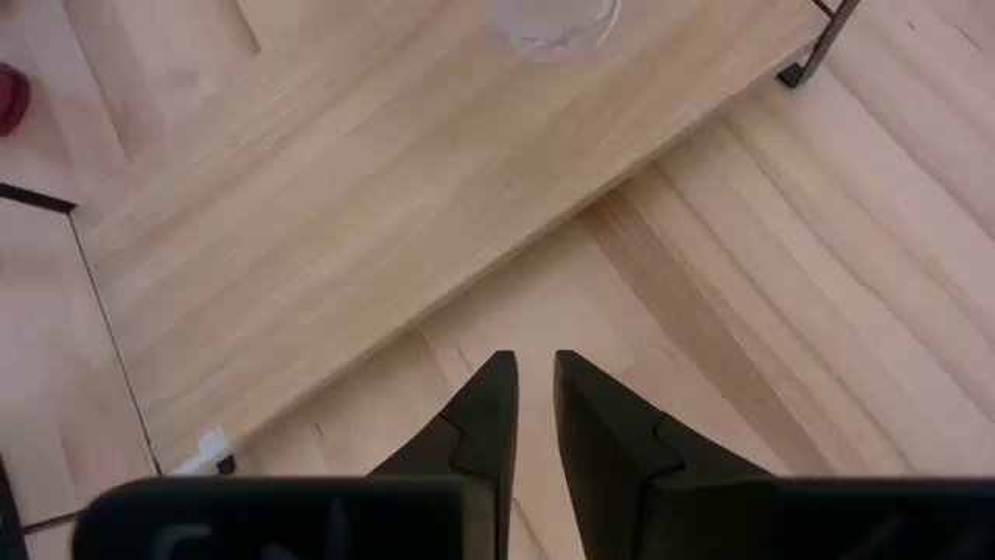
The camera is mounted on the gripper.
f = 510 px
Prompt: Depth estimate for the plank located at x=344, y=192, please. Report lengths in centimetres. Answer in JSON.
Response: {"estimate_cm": 27.5}

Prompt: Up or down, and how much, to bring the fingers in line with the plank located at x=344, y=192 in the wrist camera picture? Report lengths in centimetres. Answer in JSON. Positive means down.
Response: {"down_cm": -0.6}

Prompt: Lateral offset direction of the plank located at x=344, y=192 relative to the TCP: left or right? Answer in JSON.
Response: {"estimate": "left"}

